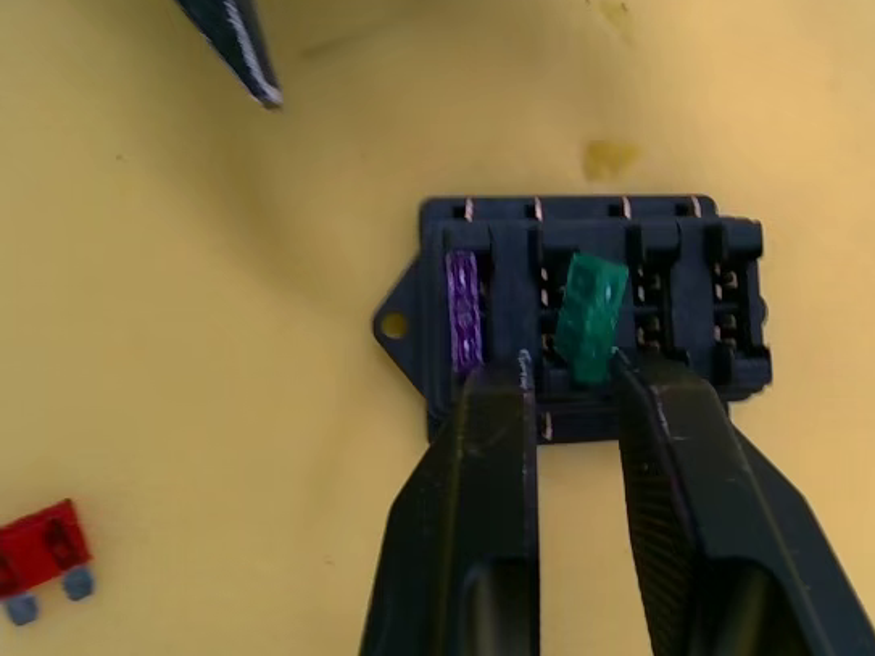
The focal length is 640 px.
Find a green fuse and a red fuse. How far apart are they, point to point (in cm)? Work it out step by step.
Green fuse: pixel (597, 281), depth ≈ 10.8 cm
Red fuse: pixel (44, 547), depth ≈ 11.5 cm
Difference across the image ≈ 11.1 cm
Depth difference = 11.5 - 10.8 = 0.7 cm
Distance = sqrt(difference across the image^2 + depth difference^2) = sqrt(11.1^2 + 0.7^2) = 11.1 cm
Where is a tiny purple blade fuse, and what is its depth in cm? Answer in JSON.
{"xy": [460, 263], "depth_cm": 11.6}
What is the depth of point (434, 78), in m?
0.14
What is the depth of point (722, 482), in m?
0.06
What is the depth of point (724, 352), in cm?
12.0
